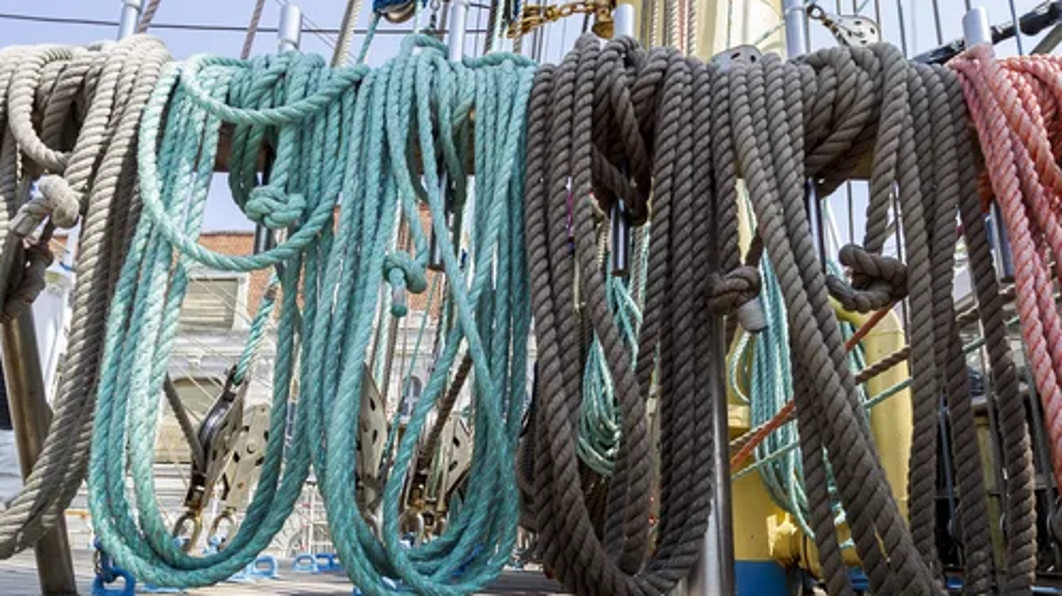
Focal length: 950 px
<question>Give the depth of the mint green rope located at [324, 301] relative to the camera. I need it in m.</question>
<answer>About 1.45 m</answer>
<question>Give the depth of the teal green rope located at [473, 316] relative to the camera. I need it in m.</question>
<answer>About 1.41 m</answer>
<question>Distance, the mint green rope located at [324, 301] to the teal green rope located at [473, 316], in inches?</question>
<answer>About 9 in</answer>
